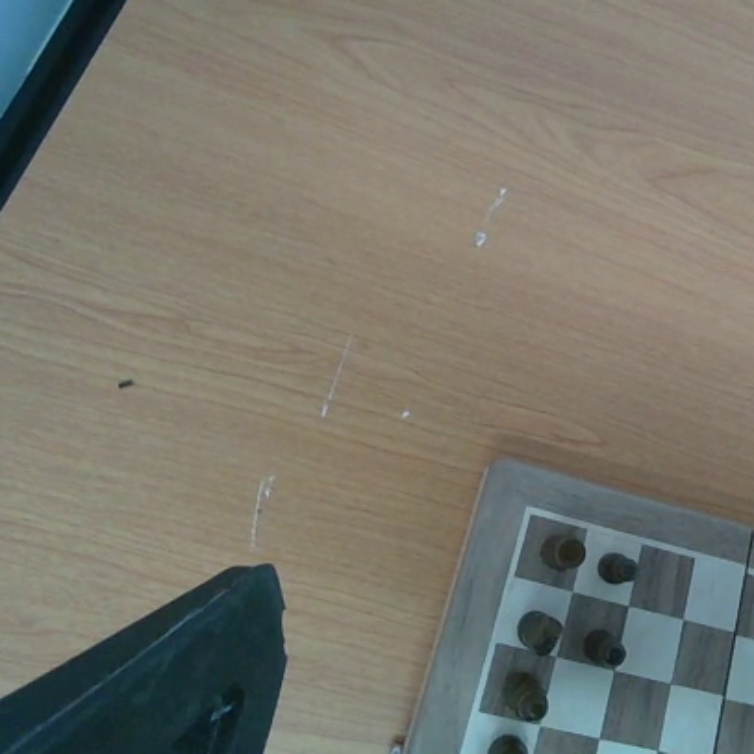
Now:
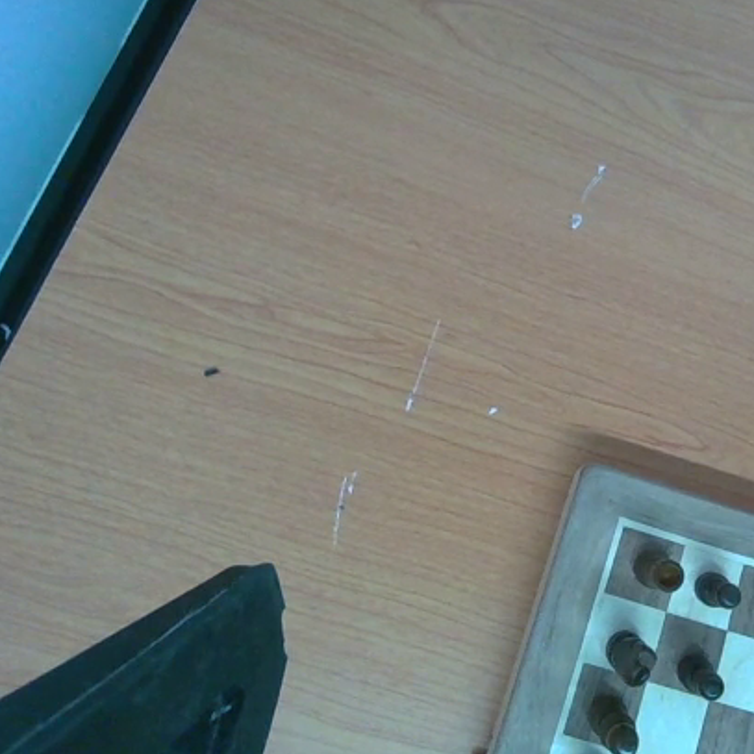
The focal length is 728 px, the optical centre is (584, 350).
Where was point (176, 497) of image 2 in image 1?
[89, 507]
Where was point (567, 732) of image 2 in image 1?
[482, 710]
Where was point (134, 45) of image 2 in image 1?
[40, 72]
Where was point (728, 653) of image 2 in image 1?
[631, 626]
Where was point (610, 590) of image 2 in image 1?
[519, 574]
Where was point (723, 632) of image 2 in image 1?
[625, 608]
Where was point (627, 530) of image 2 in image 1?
[533, 518]
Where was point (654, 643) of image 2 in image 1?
[562, 620]
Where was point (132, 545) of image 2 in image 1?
[42, 557]
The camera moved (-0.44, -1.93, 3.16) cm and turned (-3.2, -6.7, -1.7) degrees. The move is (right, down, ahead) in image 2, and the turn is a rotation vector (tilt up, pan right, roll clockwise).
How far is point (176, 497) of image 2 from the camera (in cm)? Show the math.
In image 1: (89, 507)
Lens distortion: small
With the camera's turn undone = (89, 507) rotated by (3.2, 6.7, 1.7) degrees = (205, 443)
Parallax in y = 443 - 497 = -54 px
Pixels from centre = 443 - 350 = 93 px
Depth = (focal length * move down - pixels from centre * move ahead) / parallax = (728 * (-1.93) - 93 * 3.16) / (-54) = (-1405.04 - 293.88) / (-54) = -1698.92 / (-54) = 31.5 cm
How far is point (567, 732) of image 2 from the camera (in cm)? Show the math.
In image 1: (482, 710)
Lens distortion: small
With the camera's turn undone = (482, 710) rotated by (3.2, 6.7, 1.7) degrees = (560, 656)
Parallax in y = 656 - 732 = -76 px
Pixels from centre = 656 - 350 = 306 px
Depth = (focal length * move down - pixels from centre * move ahead) / parallax = (728 * (-1.93) - 306 * 3.16) / (-76) = (-1405.04 - 966.96) / (-76) = -2372 / (-76) = 31.2 cm
